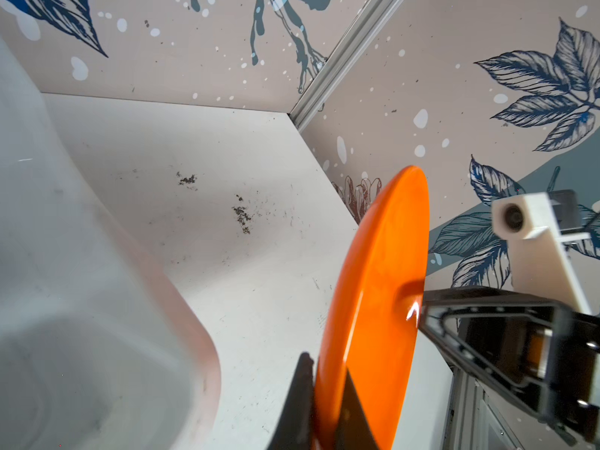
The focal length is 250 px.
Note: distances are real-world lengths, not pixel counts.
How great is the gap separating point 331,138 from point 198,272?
478 mm

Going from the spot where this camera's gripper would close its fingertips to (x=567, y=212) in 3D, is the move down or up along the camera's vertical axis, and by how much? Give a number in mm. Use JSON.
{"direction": "up", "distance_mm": 58}

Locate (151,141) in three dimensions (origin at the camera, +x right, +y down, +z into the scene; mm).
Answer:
(-211, -112, 378)

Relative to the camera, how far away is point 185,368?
152 mm

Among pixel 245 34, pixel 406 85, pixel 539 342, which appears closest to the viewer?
pixel 539 342

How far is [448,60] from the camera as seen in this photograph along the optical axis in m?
0.45

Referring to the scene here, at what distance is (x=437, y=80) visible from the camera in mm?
473

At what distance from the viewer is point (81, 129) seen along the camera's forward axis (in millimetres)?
329

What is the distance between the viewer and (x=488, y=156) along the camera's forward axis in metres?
0.45

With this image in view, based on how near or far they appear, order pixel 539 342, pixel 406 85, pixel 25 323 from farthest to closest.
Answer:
pixel 406 85
pixel 25 323
pixel 539 342

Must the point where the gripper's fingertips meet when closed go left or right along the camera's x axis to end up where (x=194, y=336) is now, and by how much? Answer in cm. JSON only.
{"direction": "left", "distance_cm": 6.9}

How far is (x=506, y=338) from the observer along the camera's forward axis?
0.16 meters

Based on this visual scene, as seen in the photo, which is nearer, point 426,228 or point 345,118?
point 426,228

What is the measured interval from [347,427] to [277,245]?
1.203 feet

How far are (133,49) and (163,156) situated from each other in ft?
0.45

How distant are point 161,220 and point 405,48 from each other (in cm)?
53.8

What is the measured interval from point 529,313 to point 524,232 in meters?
0.06

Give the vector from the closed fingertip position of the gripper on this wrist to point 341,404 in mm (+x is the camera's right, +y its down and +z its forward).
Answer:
(5, -4, -26)

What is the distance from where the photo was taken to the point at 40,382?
21.4cm

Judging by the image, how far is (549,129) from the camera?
385 millimetres

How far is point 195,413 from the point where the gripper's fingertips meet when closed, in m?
0.09

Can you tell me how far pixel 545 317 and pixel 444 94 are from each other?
46.0cm

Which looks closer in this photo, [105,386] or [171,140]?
[105,386]

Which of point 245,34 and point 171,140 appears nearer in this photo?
point 171,140

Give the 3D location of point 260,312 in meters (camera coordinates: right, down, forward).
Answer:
(-0.052, 0.111, 0.352)

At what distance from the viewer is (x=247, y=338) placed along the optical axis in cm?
32.5

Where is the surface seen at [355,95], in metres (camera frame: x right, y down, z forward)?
(0.134, -0.291, 0.591)
